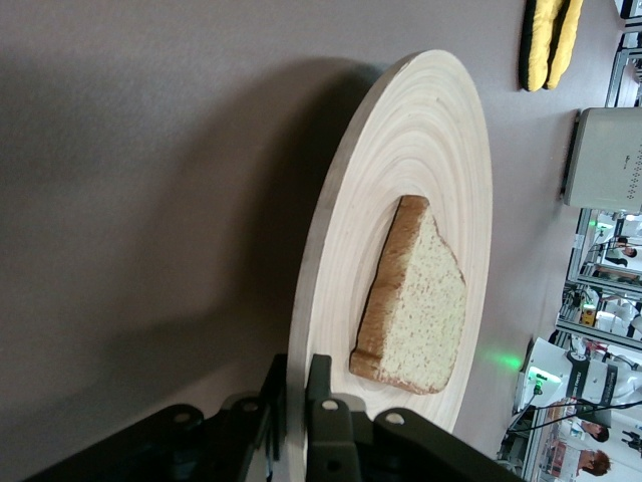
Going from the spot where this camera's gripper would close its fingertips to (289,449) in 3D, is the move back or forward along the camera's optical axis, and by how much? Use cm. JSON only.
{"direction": "back", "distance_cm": 2.6}

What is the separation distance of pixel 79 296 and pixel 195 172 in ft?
0.20

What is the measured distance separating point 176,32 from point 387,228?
15.2 centimetres

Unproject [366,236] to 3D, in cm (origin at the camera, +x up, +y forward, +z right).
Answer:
(0.5, 21.7, 2.4)

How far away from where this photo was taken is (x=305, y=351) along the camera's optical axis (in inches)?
5.29

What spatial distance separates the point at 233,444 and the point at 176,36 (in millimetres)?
135

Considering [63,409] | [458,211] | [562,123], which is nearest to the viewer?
[63,409]

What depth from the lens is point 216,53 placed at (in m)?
0.15

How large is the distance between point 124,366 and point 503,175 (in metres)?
0.51

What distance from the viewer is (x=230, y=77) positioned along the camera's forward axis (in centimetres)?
16.0

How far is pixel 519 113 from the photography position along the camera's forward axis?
52.4 centimetres

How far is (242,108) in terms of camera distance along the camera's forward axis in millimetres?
167

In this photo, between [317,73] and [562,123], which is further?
[562,123]

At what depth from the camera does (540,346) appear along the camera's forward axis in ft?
3.61

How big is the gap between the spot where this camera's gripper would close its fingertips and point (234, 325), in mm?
47

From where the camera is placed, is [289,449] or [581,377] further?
[581,377]

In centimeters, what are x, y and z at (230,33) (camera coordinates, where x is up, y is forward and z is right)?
(8.5, 15.6, -3.8)

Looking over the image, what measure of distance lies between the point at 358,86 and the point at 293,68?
5.7cm

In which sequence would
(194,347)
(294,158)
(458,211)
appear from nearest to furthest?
1. (194,347)
2. (294,158)
3. (458,211)

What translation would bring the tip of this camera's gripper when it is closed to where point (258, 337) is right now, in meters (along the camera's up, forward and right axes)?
(0.014, 0.038, -0.024)

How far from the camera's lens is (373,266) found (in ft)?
0.76

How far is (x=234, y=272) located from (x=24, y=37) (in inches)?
4.33

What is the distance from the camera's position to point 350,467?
0.09 meters

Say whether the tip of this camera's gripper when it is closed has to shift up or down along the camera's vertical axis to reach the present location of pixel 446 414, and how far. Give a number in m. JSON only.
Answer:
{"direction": "down", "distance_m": 0.085}

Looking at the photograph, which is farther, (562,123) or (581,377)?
(581,377)

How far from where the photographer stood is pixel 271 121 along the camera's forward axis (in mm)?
182

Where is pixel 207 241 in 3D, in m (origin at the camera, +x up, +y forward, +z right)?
(0.002, 0.166, -0.050)
